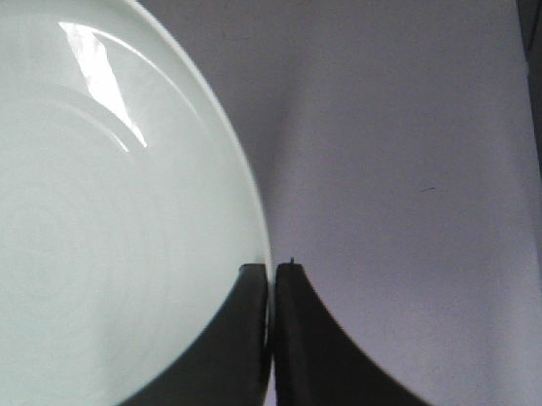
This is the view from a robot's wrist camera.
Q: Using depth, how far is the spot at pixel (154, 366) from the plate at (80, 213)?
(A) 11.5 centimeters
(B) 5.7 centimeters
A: B
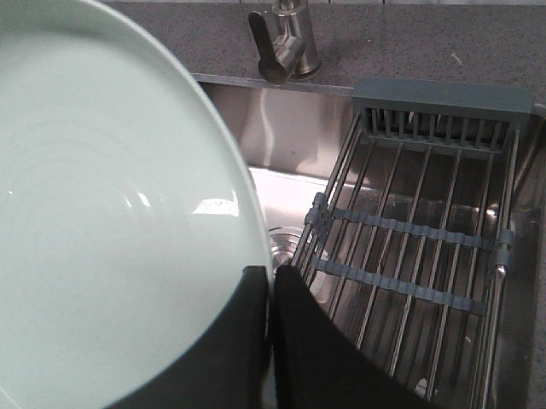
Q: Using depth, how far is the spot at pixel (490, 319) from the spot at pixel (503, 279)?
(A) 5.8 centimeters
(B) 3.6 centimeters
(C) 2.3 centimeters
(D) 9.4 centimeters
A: B
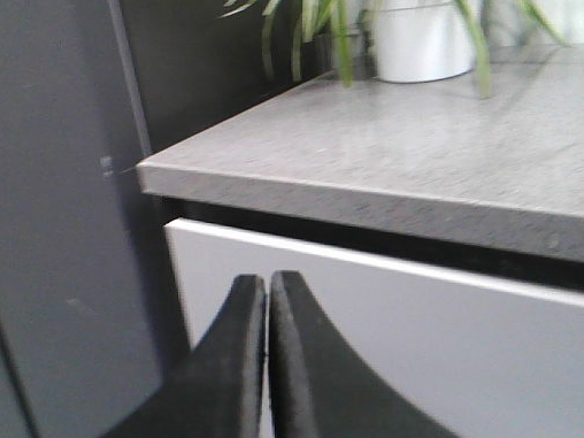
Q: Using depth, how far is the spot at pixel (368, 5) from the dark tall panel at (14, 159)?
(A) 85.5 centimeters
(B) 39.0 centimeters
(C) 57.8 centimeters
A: C
